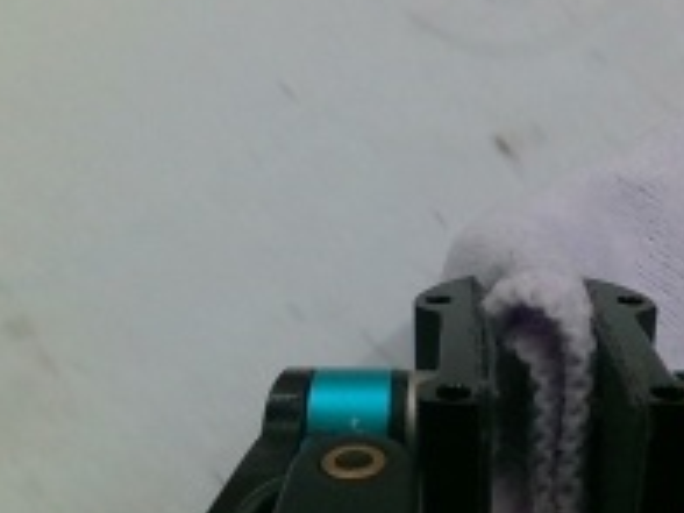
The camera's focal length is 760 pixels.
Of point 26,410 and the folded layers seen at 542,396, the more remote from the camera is point 26,410.
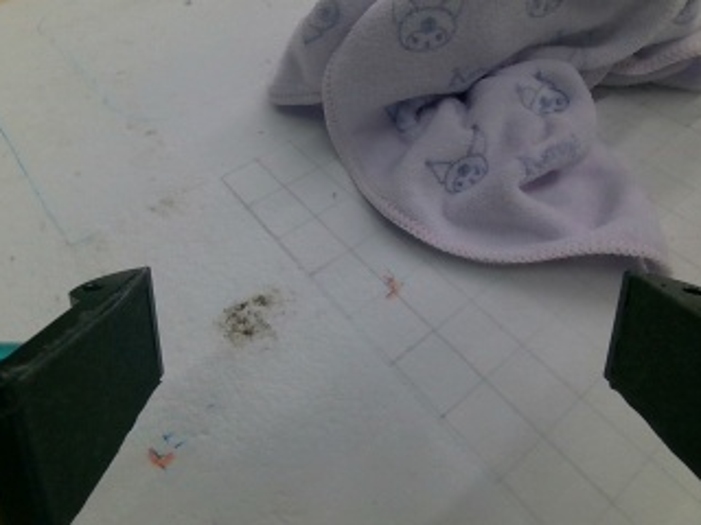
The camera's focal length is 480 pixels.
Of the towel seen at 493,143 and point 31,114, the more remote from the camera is point 31,114.
